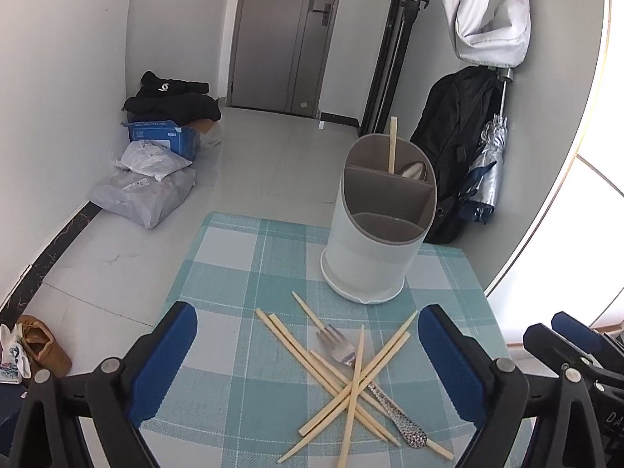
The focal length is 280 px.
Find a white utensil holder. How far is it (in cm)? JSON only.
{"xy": [374, 239], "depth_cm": 26.6}
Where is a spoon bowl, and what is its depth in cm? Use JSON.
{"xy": [415, 170], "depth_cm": 30.7}
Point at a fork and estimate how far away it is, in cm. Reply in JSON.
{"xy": [393, 411], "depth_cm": 21.5}
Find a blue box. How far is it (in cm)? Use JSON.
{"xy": [156, 139], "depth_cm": 110.8}
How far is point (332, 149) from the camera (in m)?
1.830
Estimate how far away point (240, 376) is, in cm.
23.1
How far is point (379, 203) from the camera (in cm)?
30.8
